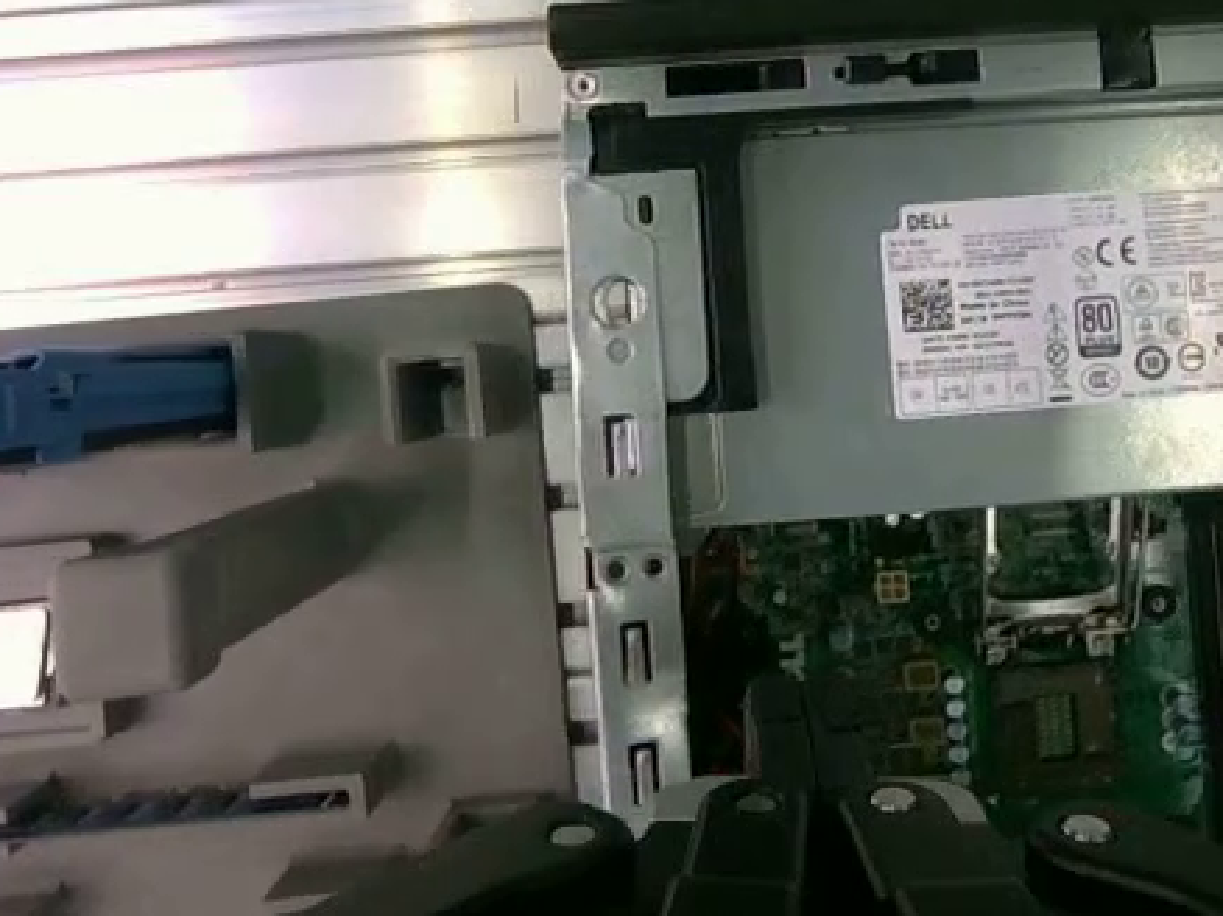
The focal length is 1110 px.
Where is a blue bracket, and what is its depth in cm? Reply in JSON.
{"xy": [43, 403], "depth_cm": 23.7}
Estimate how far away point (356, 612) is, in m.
0.36
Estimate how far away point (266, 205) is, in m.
0.38
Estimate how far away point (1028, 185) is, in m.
0.22
